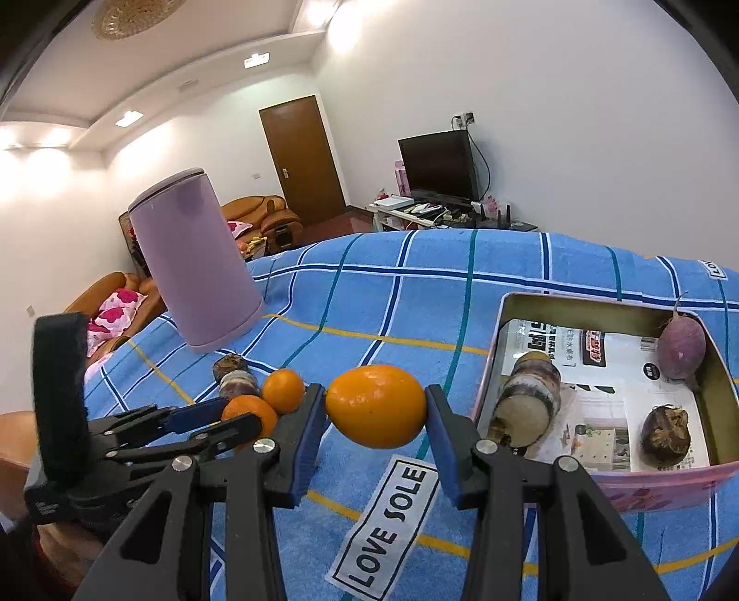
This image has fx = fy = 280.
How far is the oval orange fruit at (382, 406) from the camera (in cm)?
10.9
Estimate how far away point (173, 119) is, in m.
2.631
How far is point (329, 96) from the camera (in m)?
3.035
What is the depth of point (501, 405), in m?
0.152
